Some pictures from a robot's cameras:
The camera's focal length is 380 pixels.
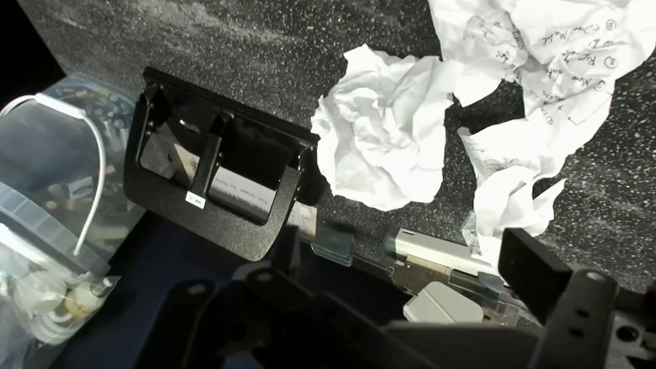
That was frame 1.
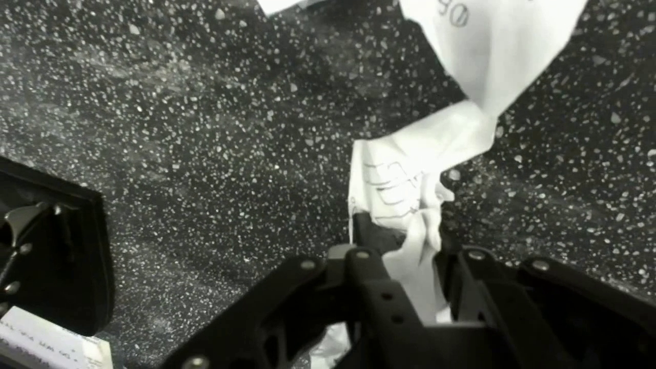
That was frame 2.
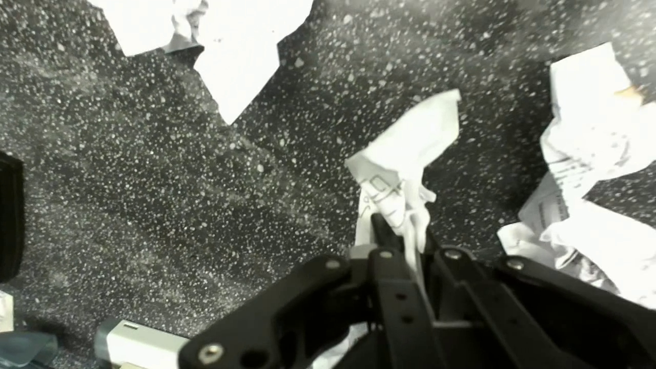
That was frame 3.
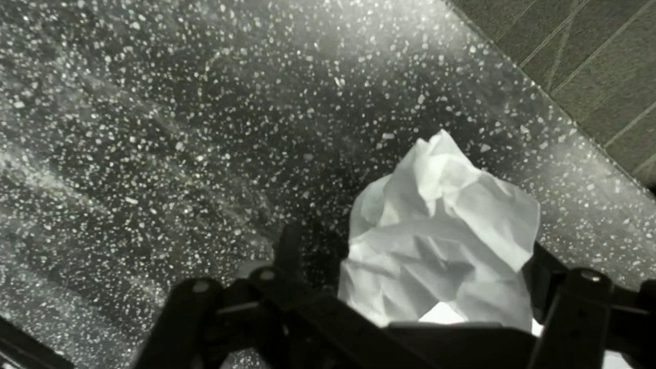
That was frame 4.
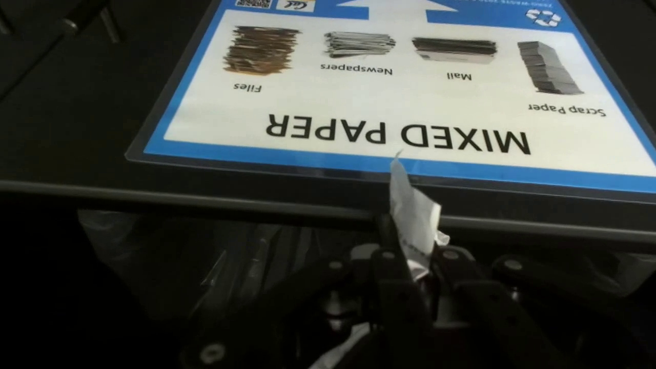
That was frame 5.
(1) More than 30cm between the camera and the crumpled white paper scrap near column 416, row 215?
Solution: nope
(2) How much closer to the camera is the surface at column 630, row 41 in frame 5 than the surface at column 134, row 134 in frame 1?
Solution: 19.5cm
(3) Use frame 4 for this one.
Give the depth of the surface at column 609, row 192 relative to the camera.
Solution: approx. 17.0cm
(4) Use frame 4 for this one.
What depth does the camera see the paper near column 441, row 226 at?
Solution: approx. 13.3cm
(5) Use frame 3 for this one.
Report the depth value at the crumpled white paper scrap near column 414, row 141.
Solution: approx. 14.9cm
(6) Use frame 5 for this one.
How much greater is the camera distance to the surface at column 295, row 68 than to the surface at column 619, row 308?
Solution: approx. 14.6cm
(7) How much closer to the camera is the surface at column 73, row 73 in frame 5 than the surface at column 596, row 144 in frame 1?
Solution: 5.5cm
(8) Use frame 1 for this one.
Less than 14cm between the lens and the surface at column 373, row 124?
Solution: nope
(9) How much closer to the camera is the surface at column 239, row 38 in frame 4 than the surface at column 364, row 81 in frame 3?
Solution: 4.9cm
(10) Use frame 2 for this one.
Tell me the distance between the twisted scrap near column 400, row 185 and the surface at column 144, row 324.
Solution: approx. 25.7cm
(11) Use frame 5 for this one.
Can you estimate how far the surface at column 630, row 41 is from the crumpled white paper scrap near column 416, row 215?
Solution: approx. 26.6cm
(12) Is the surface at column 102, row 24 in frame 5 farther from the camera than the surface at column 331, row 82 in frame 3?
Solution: yep
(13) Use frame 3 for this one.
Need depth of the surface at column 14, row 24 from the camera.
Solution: approx. 26.2cm
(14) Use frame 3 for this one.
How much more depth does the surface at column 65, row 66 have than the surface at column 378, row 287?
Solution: approx. 16.5cm
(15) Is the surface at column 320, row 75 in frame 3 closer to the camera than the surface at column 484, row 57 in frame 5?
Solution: yep
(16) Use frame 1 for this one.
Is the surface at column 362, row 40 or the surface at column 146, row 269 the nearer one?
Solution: the surface at column 362, row 40
